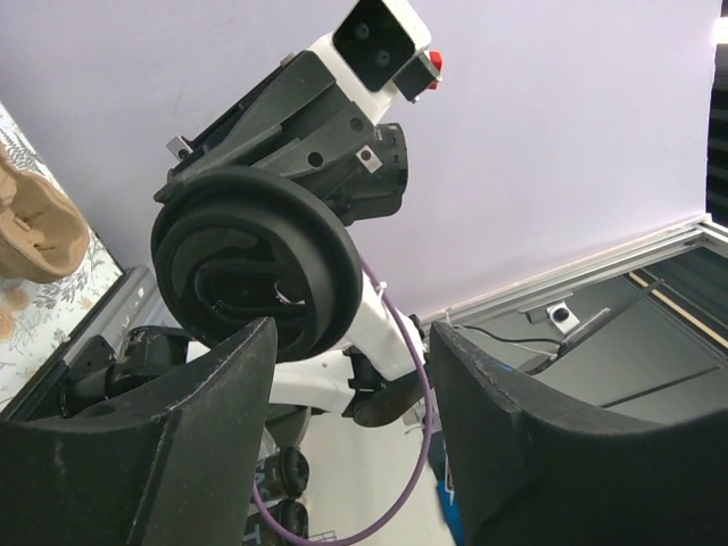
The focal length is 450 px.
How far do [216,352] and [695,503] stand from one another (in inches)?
3.80

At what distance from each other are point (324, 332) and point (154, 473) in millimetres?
120

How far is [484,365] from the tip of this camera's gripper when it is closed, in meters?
0.057

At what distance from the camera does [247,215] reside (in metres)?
0.156

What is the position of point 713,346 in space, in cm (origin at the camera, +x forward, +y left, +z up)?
(295.3, -240.4, -46.4)

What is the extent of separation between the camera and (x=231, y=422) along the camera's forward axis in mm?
97

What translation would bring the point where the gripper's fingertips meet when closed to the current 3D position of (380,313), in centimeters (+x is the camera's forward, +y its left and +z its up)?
(30.6, -2.7, -1.9)

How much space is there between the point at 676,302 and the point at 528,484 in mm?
3777

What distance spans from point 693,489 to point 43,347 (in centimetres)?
59.3

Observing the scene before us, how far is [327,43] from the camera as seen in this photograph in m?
0.246

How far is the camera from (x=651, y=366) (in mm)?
3059

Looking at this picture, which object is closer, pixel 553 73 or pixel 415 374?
pixel 415 374

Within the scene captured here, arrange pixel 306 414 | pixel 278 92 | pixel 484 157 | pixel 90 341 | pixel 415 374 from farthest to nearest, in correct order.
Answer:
1. pixel 306 414
2. pixel 484 157
3. pixel 90 341
4. pixel 415 374
5. pixel 278 92

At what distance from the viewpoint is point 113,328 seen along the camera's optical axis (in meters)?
0.619

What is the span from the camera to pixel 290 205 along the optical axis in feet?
0.524

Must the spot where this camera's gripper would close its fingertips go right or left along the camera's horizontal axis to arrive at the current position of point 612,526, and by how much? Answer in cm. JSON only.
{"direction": "right", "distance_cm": 3.1}

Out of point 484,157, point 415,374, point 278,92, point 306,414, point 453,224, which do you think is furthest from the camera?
point 306,414

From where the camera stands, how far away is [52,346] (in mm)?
505

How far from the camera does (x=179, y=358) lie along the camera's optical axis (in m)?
0.470

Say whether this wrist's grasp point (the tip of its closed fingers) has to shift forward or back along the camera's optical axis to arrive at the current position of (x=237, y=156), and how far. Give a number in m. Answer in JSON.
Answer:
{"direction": "forward", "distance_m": 0.050}

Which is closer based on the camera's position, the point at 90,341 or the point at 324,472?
the point at 90,341

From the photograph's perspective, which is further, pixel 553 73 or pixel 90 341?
pixel 553 73

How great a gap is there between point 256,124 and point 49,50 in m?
0.565

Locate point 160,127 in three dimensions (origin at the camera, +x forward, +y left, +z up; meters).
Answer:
(0.642, 0.282, 0.216)

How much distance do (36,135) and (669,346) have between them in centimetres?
370.5

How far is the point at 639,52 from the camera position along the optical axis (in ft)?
2.089

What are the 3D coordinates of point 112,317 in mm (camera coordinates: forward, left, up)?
(624, 342, -57)
